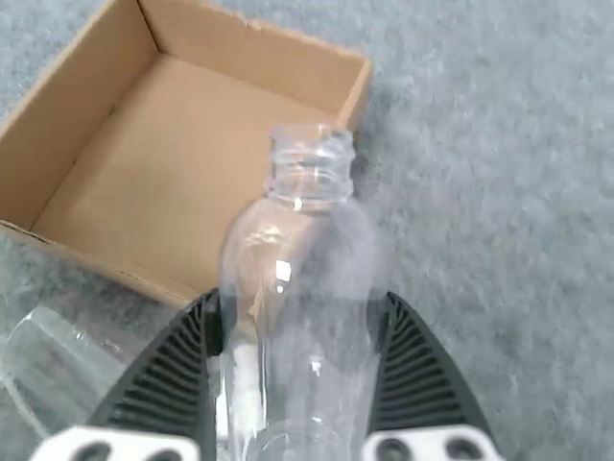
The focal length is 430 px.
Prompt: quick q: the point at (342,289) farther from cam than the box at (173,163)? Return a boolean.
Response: false

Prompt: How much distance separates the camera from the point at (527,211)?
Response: Relative to the camera, the point at (527,211) sits at a depth of 25.0 cm.

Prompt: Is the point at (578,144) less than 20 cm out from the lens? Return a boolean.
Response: false

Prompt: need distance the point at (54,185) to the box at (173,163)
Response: The Euclidean distance from the point at (54,185) to the box at (173,163) measures 7.0 cm.

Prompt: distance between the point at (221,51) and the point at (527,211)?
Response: From the point at (221,51) to the point at (527,211) it is 20.8 cm.

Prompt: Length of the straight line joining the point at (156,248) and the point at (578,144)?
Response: From the point at (156,248) to the point at (578,144) it is 26.0 cm.

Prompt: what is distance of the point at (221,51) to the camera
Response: The z-distance from the camera to the point at (221,51) is 27.5 cm.

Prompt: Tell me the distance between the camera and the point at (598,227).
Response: The distance between the lens and the point at (598,227) is 24.5 cm.

